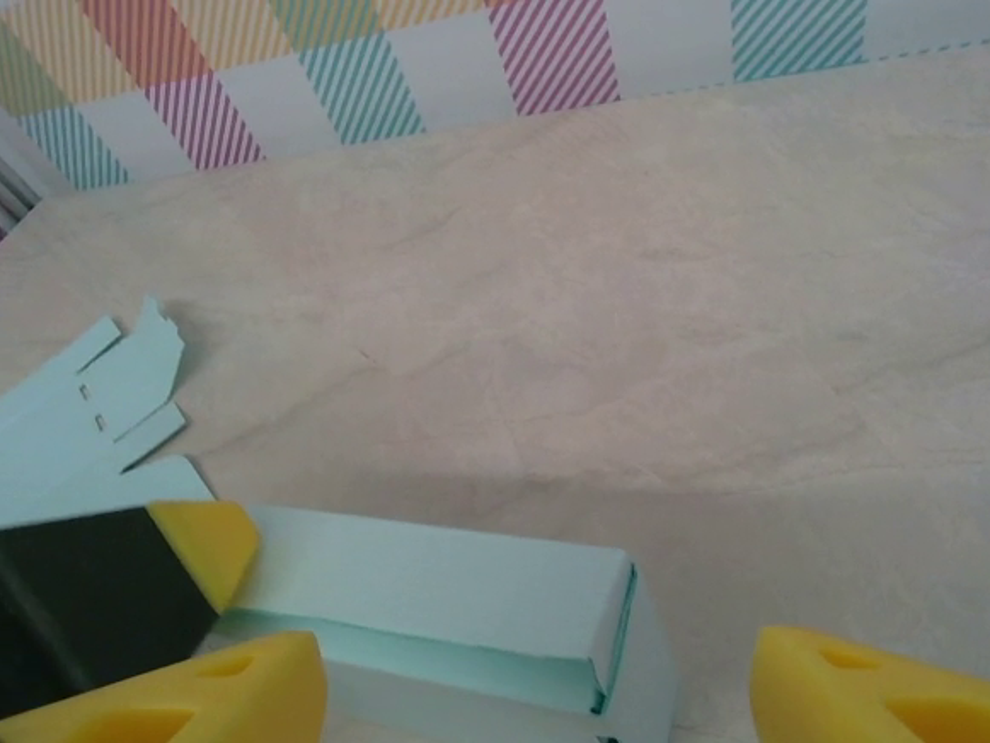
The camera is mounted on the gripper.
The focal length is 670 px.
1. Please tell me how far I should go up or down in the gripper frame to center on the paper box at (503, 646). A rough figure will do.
down by 0.05 meters
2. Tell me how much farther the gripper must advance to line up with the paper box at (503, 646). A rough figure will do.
0.05 meters
